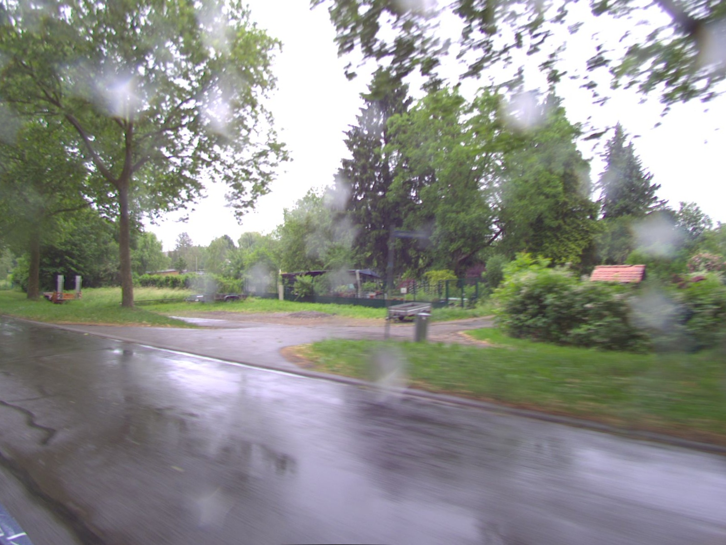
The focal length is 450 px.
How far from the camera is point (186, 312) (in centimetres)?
3001

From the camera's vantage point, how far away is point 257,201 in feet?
78.0

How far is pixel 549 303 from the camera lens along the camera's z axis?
15.9m

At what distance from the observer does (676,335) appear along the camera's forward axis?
12.4 meters

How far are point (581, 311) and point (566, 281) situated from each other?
134 centimetres

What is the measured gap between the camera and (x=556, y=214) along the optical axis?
3613 centimetres

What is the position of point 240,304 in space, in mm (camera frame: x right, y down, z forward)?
(-9408, 2363, 34118)

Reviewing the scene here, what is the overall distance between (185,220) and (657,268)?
26.2 metres

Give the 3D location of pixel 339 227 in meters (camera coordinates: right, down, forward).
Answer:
(-2.32, -4.18, 43.43)

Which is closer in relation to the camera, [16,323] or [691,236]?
[16,323]

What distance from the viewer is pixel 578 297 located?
48.9 feet

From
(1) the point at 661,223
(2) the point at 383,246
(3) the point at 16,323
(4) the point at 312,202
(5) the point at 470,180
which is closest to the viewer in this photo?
(3) the point at 16,323

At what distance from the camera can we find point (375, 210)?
43346 millimetres

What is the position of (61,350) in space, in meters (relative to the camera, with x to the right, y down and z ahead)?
(-6.19, 1.56, 8.95)

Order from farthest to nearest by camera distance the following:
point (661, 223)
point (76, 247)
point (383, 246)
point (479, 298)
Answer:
point (76, 247), point (661, 223), point (383, 246), point (479, 298)

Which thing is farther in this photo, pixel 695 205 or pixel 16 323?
pixel 695 205

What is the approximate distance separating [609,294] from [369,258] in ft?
100

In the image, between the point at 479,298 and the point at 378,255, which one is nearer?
the point at 479,298

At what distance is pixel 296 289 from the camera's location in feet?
116

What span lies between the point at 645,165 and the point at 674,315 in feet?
160

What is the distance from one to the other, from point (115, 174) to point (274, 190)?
24.6 feet

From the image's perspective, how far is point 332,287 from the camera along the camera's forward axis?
38.6 meters

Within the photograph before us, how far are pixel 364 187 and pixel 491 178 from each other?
41.1 ft
